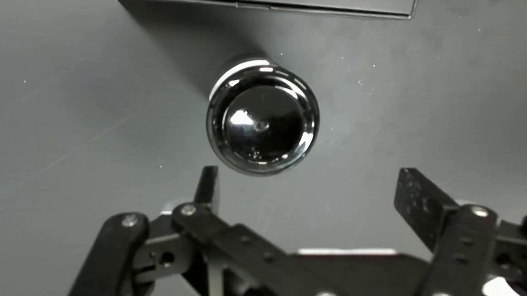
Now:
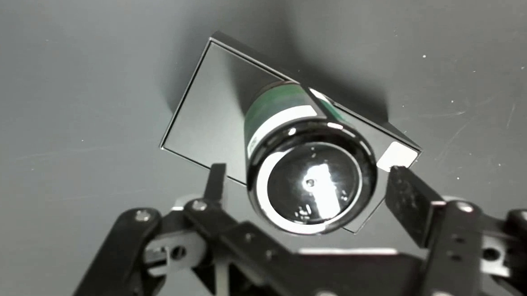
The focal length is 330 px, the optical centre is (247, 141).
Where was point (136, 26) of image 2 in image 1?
out of view
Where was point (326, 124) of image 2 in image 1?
moved
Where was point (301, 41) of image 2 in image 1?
out of view
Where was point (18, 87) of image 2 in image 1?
out of view
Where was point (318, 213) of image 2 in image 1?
moved
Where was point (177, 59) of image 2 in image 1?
out of view
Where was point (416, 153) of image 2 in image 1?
out of view
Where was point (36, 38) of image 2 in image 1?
out of view
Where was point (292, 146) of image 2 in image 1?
moved
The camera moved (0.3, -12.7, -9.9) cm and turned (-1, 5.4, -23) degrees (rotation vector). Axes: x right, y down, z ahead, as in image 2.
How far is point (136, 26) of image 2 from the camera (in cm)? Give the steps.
In image 1: out of view, so can't triangulate
Estimated depth ~ 30.9 cm
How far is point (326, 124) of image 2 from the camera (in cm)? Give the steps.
In image 1: it moved, so can't triangulate
Estimated depth ~ 15.8 cm
